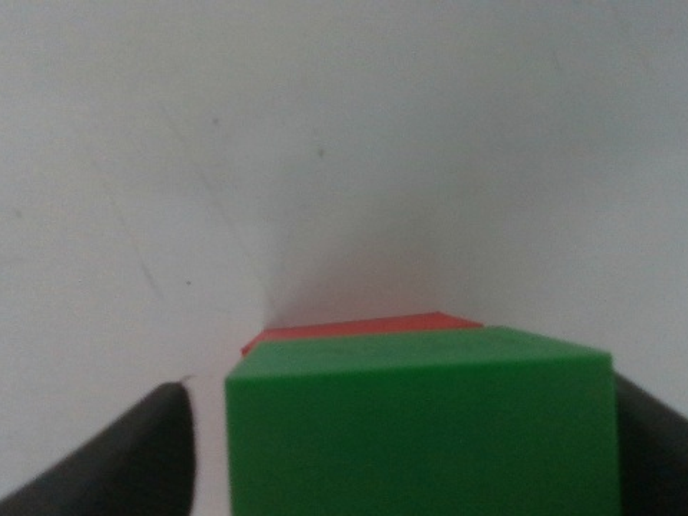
### Tell me the gap between the fingertips and the green cube at (416, 423).
approximately 1.4 inches

